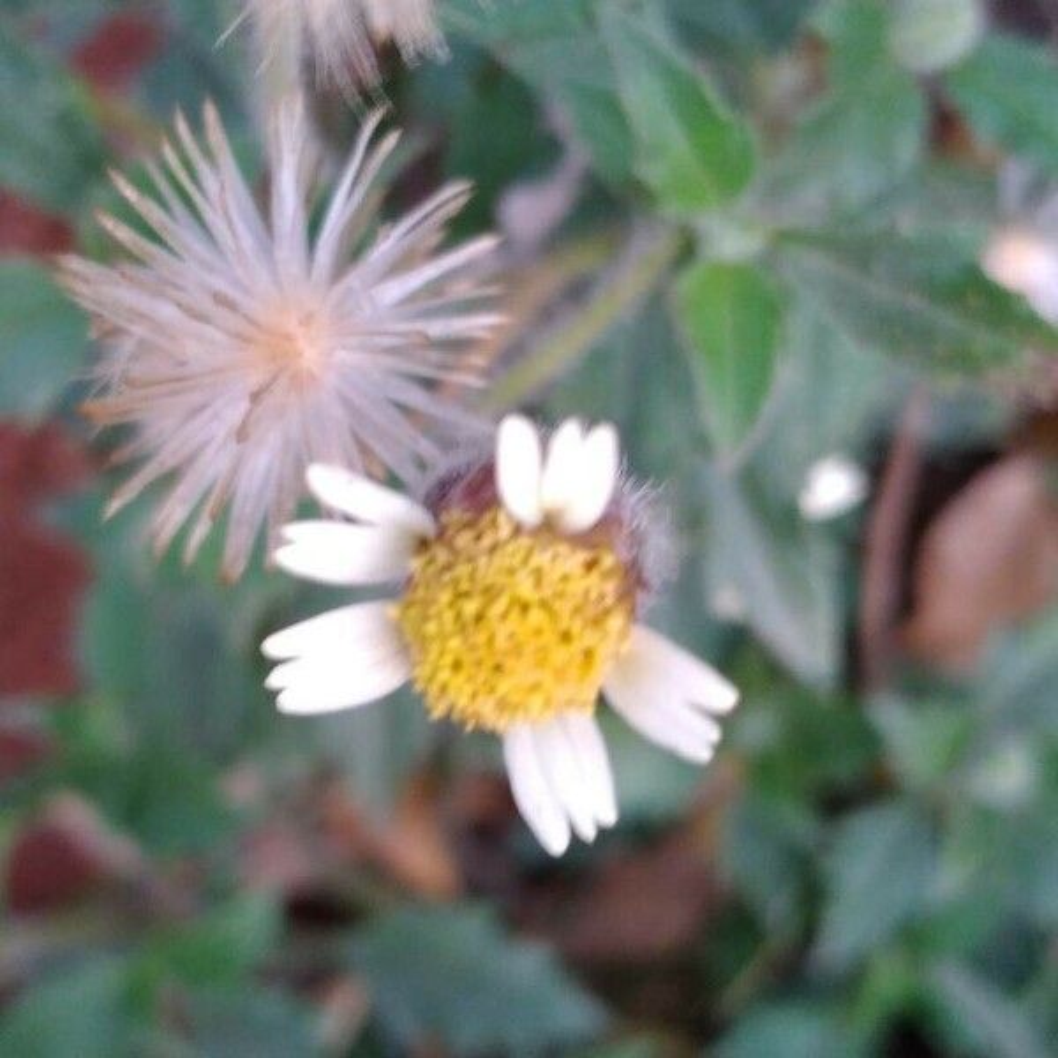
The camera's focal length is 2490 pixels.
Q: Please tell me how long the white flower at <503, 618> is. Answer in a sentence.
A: The length of the white flower at <503, 618> is about 0.6 inches.
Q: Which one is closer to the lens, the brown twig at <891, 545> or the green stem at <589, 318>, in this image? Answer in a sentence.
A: Looking at the brown twig at <891, 545> and the green stem at <589, 318>, what sits nearer the lens is the green stem.
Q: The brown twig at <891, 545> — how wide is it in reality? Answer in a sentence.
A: In reality, the brown twig at <891, 545> is 0.1 inches wide.
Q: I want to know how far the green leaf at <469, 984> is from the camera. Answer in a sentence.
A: The z-distance from the camera to the green leaf at <469, 984> is 5.3 inches.
